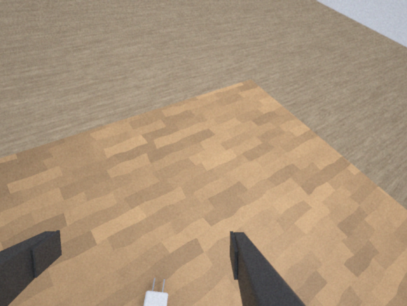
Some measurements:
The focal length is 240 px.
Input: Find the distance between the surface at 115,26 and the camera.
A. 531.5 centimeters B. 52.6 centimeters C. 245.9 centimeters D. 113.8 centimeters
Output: C. 245.9 centimeters
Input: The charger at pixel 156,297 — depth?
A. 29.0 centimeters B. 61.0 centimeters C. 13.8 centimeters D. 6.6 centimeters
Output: A. 29.0 centimeters
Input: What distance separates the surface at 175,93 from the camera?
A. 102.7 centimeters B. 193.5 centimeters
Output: B. 193.5 centimeters
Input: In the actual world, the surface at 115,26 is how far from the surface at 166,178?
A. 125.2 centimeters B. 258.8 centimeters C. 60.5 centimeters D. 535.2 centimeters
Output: B. 258.8 centimeters
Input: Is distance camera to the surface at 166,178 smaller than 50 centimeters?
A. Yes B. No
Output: A. Yes
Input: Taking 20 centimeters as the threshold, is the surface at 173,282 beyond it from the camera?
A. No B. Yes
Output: B. Yes
